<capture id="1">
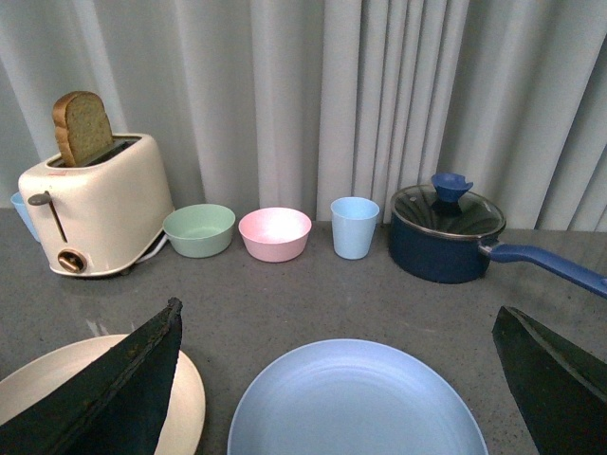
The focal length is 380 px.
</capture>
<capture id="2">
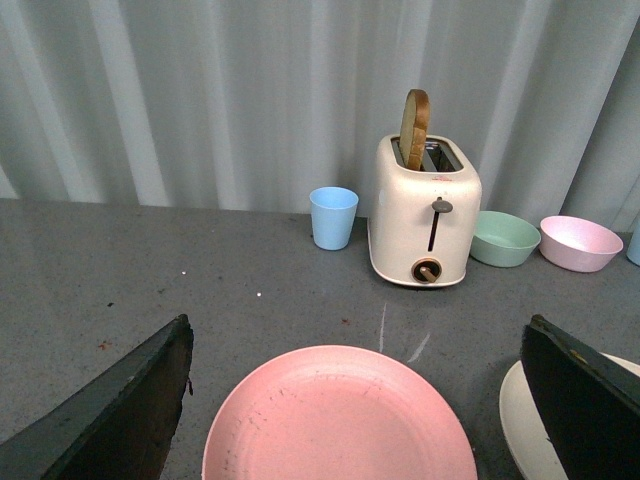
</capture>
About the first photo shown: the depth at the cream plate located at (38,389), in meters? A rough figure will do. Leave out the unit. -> 0.38
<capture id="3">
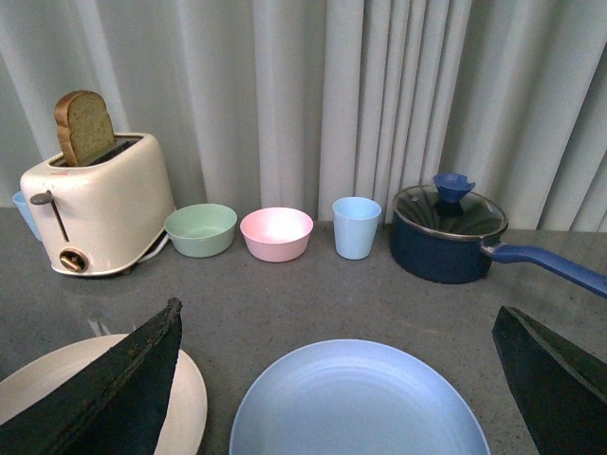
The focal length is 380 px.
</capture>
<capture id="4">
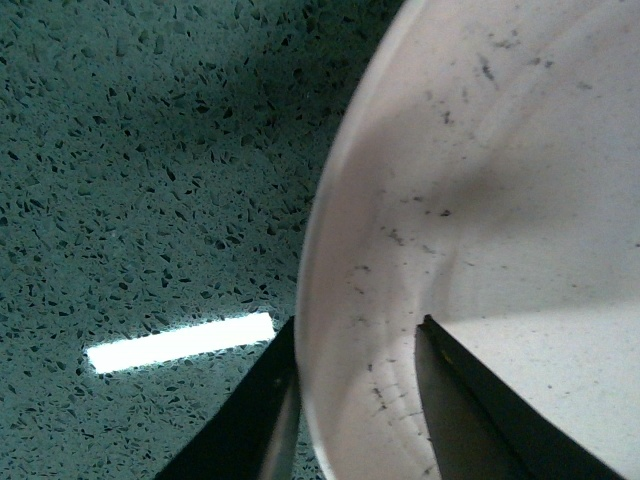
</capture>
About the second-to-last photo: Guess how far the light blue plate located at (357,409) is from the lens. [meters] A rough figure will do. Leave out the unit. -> 0.37
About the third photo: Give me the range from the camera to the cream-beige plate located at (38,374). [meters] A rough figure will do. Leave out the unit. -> 0.38
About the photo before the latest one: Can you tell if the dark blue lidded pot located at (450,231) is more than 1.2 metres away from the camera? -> No
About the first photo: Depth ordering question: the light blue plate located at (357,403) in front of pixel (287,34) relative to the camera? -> Yes
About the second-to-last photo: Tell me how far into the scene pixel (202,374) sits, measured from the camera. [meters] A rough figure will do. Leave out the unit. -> 0.42
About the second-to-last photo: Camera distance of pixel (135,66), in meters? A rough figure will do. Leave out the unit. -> 0.61
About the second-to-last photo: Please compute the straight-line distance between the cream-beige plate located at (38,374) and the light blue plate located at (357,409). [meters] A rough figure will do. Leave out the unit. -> 0.33
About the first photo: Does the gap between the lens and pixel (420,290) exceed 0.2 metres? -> Yes
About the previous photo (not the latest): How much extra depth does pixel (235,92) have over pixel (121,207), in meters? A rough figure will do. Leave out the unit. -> 0.10
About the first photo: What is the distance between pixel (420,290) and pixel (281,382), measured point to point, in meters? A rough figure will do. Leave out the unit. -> 0.26
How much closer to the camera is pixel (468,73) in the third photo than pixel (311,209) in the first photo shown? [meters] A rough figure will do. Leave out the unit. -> 0.14
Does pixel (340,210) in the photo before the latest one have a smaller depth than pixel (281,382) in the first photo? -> No
